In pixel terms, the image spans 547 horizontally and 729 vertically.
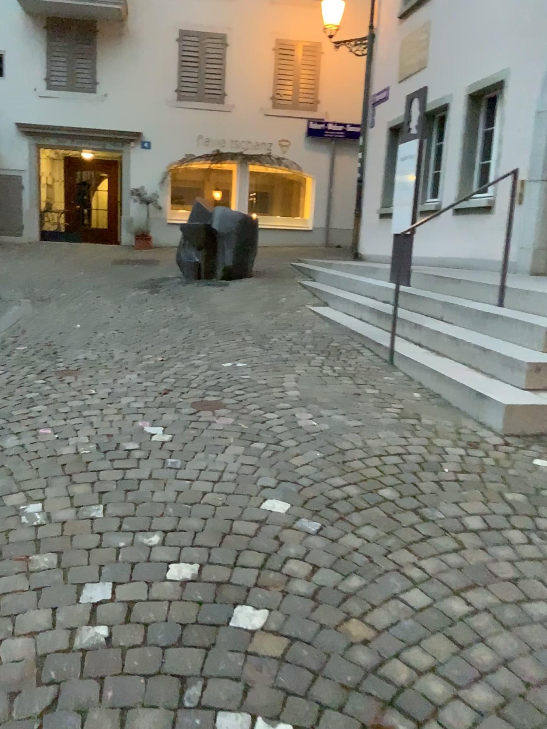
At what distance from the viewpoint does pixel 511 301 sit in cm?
472

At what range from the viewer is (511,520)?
8.59 ft

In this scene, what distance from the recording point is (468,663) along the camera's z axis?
1.83 m

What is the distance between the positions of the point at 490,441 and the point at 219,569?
1.84 meters

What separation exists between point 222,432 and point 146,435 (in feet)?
1.32

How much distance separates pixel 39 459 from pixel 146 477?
541 millimetres

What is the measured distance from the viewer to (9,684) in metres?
1.68

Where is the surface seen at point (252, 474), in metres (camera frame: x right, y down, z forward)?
(-0.10, 0.51, 2.97)

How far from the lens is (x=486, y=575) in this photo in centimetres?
225

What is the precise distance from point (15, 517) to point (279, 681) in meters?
1.27

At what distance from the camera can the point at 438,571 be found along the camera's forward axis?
7.41 ft

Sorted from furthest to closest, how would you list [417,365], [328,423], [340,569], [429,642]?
[417,365] > [328,423] > [340,569] > [429,642]

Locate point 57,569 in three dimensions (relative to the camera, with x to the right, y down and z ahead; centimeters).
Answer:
(-72, 68, 216)

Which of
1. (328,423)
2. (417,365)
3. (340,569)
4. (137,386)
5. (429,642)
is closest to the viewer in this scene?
(429,642)

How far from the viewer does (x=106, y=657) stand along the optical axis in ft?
5.87

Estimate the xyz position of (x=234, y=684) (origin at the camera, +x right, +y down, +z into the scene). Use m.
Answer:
(-0.10, 0.84, 1.72)

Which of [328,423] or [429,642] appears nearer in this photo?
[429,642]

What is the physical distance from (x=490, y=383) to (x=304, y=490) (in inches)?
66.1

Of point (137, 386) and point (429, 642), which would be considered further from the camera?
point (137, 386)

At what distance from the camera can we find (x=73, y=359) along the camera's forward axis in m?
4.78

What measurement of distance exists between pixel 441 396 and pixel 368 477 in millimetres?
1402

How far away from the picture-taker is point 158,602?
2.04m
